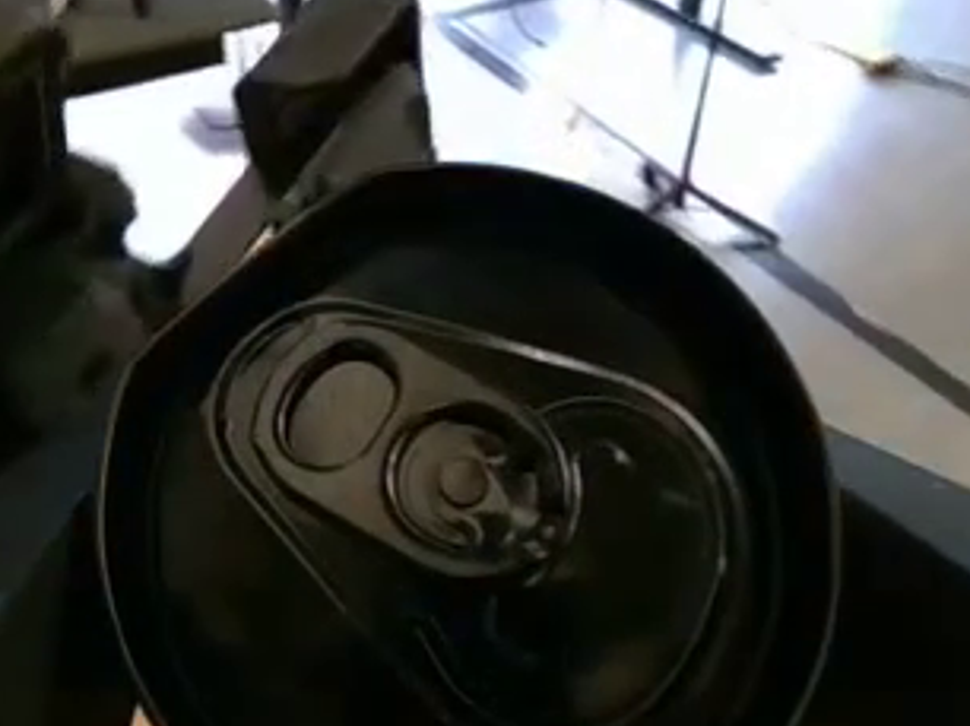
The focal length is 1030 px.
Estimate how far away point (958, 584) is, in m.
0.067
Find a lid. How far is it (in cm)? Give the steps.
Location: (467, 562)
Endpoints: (102, 486), (828, 492)
Apparent size = √((828 − 102)² + (492 − 486)²) = 726 px
Actual size ≈ 5.8 cm
Depth = focal length × actual size / apparent size = 1030 × 5.8 / 726 = 8.2 cm
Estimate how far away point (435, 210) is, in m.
0.090
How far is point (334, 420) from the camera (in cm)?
8.0
